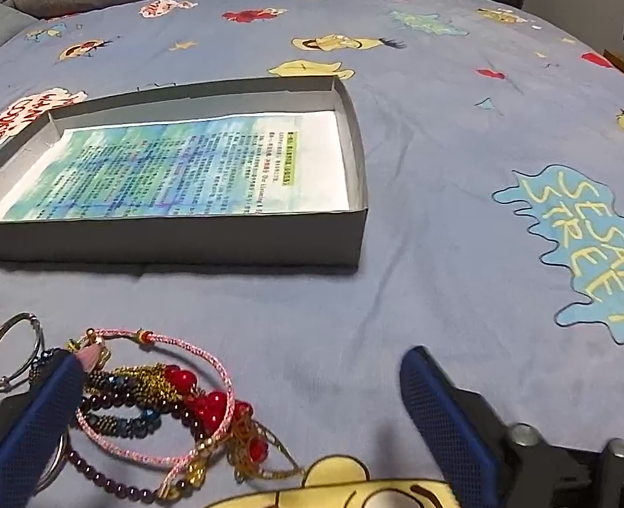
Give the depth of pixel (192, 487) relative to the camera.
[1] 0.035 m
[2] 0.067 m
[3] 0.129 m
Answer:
3
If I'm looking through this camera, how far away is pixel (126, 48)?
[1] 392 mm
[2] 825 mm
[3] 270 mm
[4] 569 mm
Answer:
4
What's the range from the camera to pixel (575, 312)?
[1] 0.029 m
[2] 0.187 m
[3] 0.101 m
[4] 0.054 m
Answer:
2
